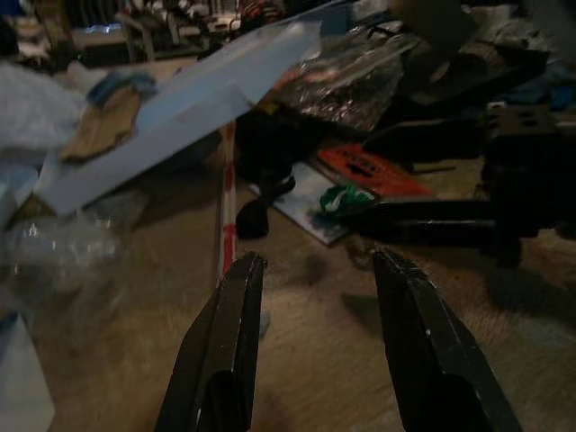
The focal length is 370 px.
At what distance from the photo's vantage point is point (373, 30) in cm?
33.3

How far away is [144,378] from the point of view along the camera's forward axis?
145 millimetres

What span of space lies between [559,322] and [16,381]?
22.8 centimetres

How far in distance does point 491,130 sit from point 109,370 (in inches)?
7.76

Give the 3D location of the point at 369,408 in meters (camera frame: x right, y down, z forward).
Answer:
(0.028, 0.071, 0.135)

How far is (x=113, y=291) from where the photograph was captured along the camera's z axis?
179mm

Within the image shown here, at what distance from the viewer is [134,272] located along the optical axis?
7.49 inches

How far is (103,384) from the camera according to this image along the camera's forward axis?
0.142 m

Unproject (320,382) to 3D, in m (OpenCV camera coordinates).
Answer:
(0.011, 0.064, 0.143)

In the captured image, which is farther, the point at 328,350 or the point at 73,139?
the point at 73,139

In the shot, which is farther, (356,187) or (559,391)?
(356,187)

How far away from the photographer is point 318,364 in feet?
0.487

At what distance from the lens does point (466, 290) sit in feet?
0.595

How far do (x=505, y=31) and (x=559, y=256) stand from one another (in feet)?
0.745

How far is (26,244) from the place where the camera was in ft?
0.571

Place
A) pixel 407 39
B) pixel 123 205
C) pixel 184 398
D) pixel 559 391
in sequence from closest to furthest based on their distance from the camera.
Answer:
pixel 184 398, pixel 559 391, pixel 123 205, pixel 407 39

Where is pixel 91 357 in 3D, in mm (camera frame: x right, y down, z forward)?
(-83, 58, 151)

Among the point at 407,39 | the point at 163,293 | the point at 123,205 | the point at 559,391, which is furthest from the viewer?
the point at 407,39

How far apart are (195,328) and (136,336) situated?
102 millimetres

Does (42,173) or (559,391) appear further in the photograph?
(42,173)

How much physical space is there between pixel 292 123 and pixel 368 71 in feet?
0.230

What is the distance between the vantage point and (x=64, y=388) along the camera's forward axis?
0.462ft

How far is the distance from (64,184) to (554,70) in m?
0.417
